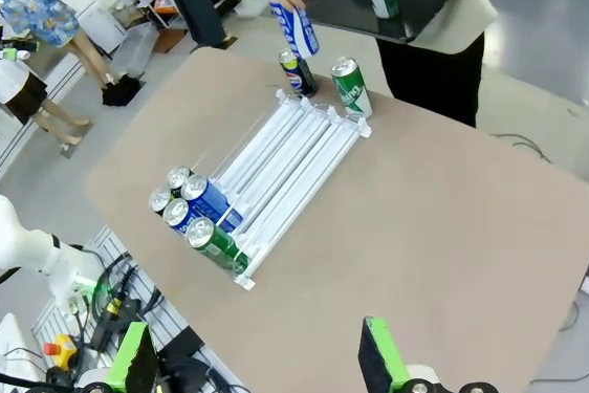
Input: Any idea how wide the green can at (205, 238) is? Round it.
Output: about 5 centimeters
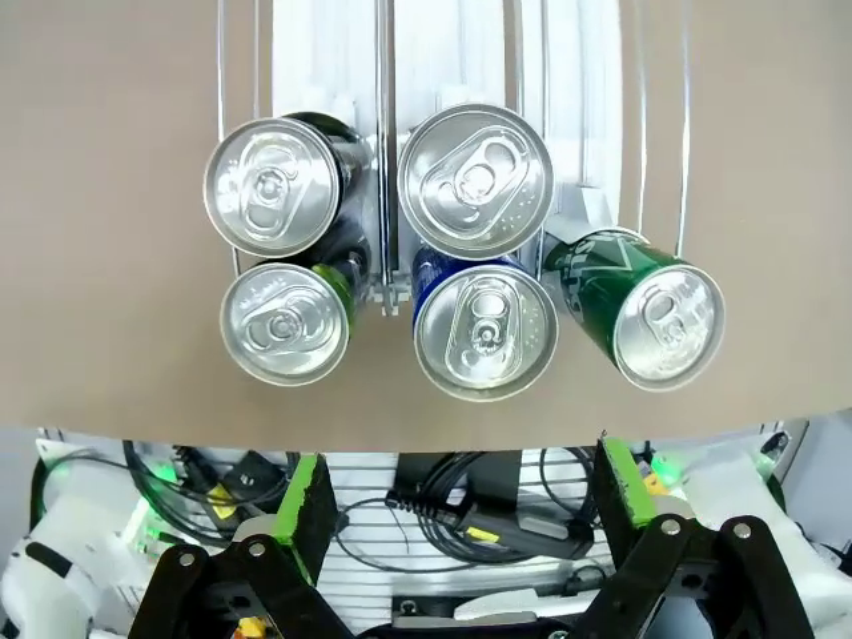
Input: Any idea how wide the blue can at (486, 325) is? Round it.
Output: about 5 centimeters
